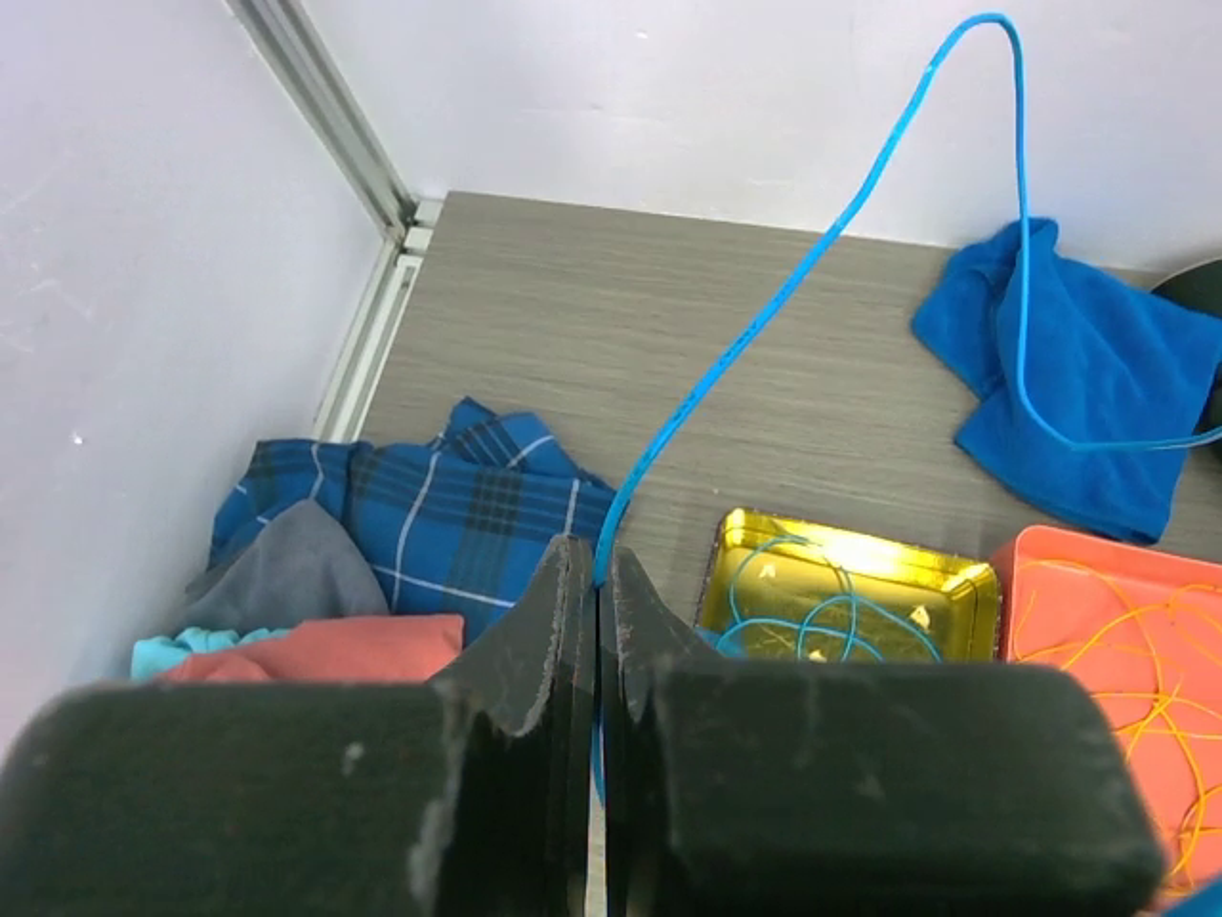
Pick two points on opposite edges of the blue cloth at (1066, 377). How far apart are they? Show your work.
Physical size ≈ 18.2 cm
Edges: (927, 296), (1173, 439)
Size in pixels = √((1173 − 927)² + (439 − 296)²) = 285 px
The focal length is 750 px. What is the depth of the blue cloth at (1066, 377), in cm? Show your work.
Depth = focal length × physical size / size in pixels = 750 × 18.2 / 285 = 47.9 cm
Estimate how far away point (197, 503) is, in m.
0.53
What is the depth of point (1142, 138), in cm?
44.3
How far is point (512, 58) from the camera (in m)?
0.51
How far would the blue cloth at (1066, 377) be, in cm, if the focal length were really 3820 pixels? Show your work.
Depth = focal length × physical size / size in pixels = 3820 × 18.2 / 285 = 243.9 cm
